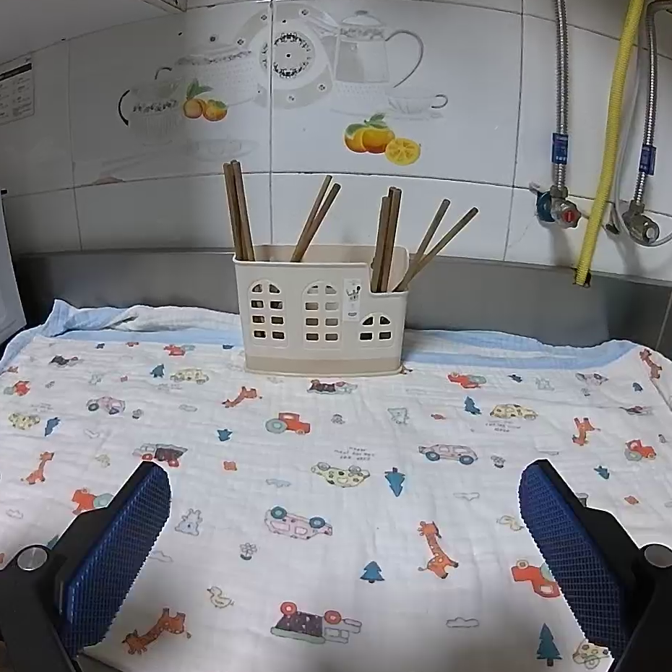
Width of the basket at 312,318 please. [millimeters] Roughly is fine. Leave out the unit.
190
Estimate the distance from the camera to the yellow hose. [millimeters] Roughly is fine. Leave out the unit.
416
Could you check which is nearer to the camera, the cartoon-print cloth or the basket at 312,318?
cartoon-print cloth
